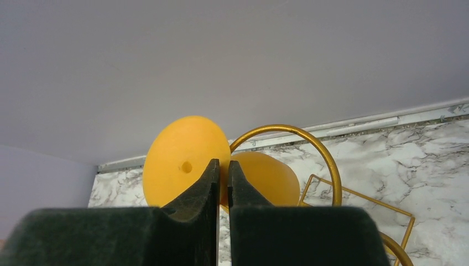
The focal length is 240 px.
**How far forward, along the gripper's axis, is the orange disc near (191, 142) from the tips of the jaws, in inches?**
0.9

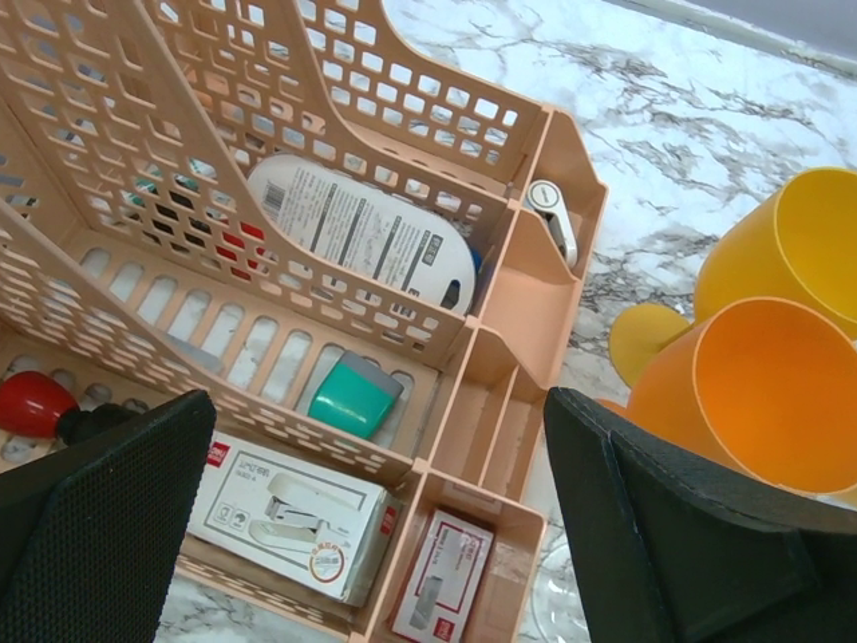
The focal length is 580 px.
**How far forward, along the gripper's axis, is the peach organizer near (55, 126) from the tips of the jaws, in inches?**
6.8

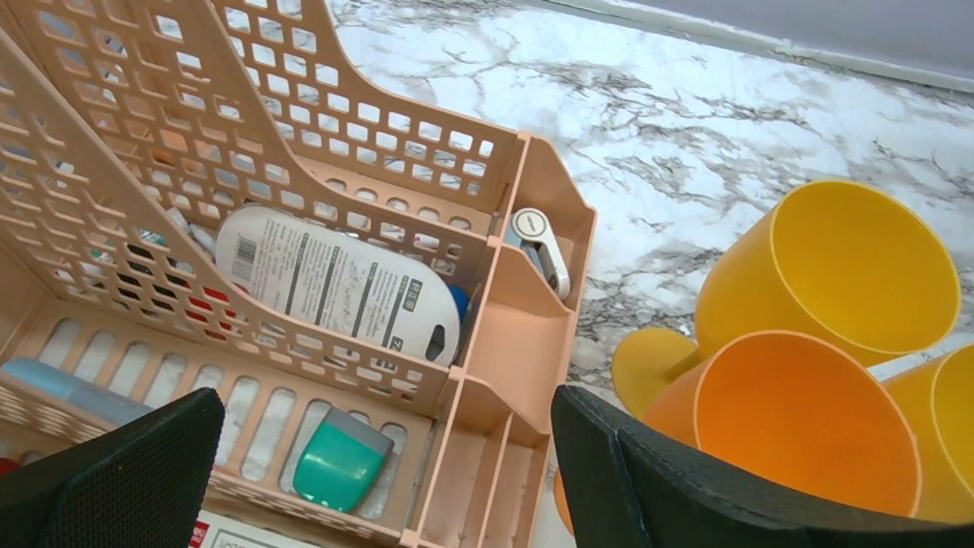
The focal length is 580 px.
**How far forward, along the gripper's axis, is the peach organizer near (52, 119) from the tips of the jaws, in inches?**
3.6

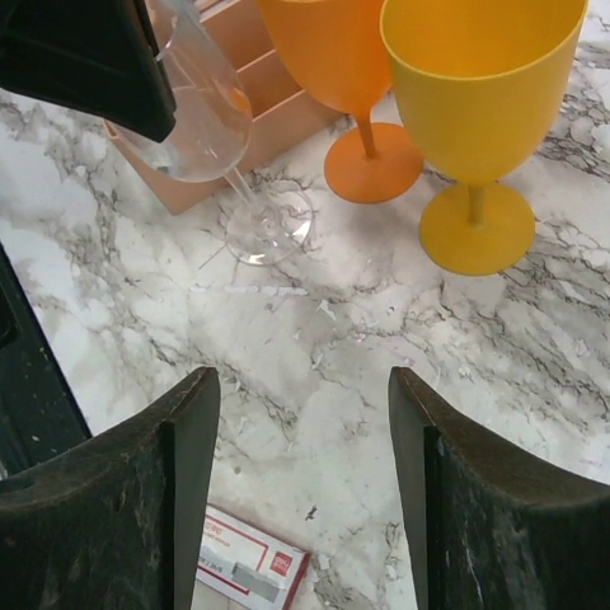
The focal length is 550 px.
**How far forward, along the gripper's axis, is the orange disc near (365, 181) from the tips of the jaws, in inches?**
9.8

